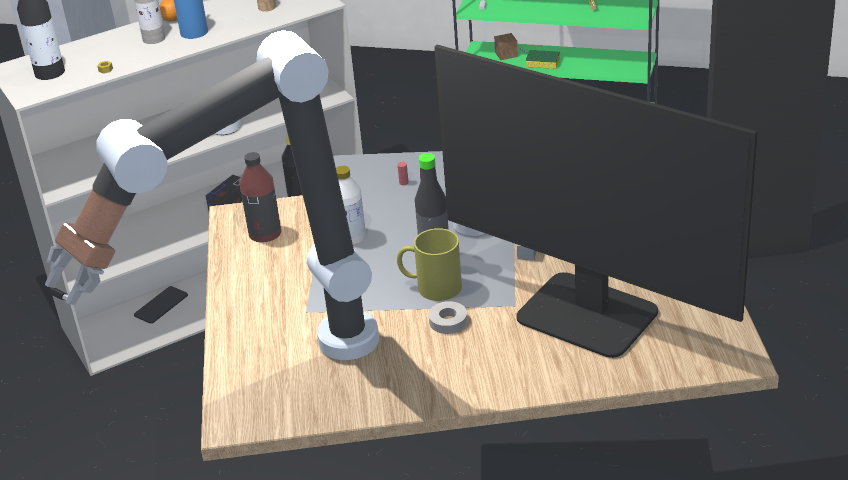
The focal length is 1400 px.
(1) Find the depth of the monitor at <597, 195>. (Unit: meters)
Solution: 2.38 m
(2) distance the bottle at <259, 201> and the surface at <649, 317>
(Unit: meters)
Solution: 0.80 m
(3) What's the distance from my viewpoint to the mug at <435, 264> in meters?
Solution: 2.58 m
